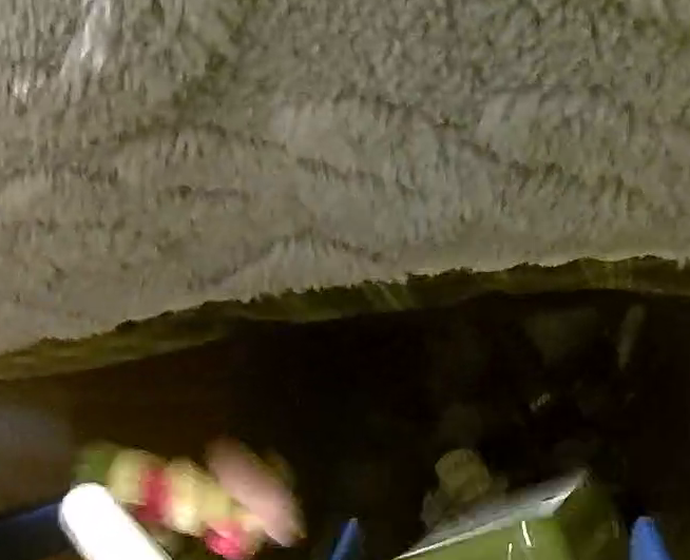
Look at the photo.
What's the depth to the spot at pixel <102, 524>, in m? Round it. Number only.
0.15
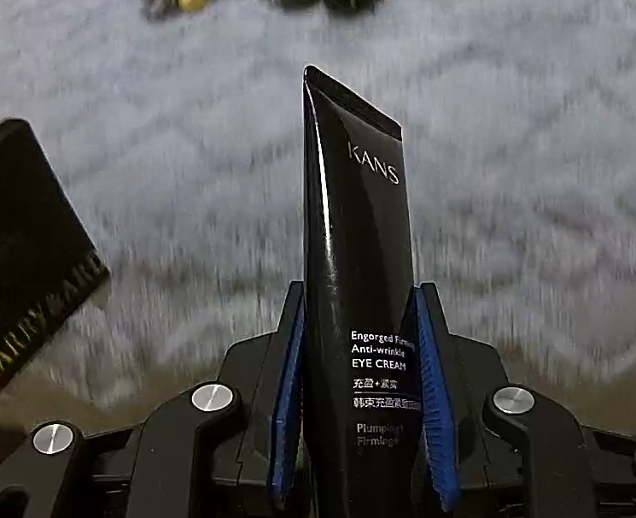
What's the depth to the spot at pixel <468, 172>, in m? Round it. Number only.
0.19
